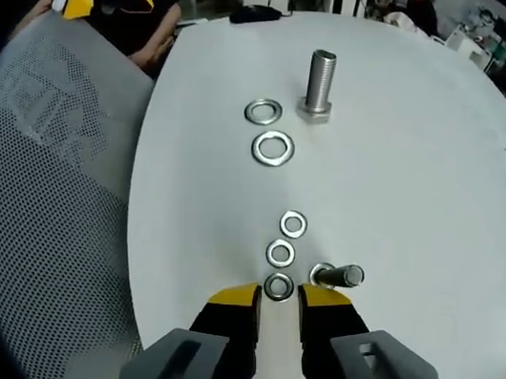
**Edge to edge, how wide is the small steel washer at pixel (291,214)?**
18 mm.

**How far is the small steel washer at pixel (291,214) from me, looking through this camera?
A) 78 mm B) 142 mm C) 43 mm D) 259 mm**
B

